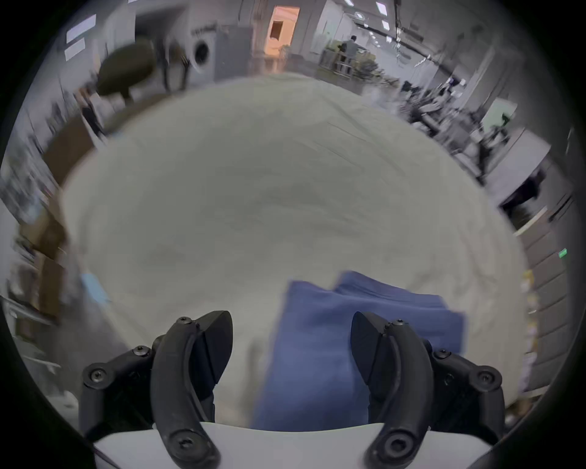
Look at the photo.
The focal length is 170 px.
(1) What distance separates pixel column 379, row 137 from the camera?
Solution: The depth of pixel column 379, row 137 is 0.345 m.
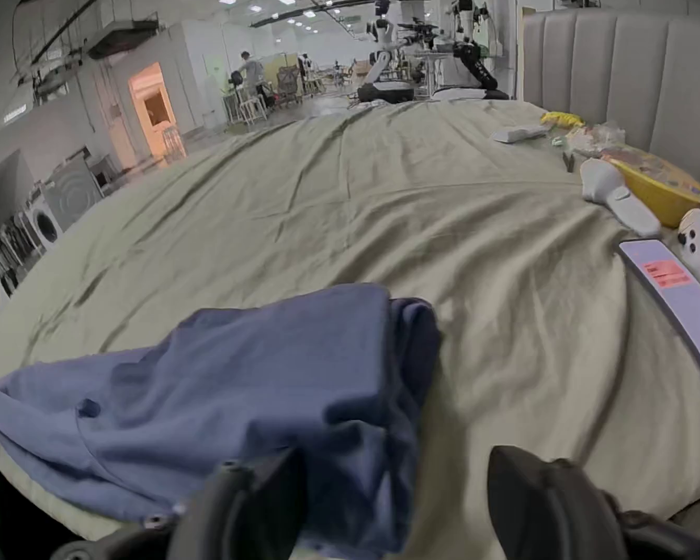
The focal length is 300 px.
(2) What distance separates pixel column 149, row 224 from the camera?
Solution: The depth of pixel column 149, row 224 is 0.481 m.
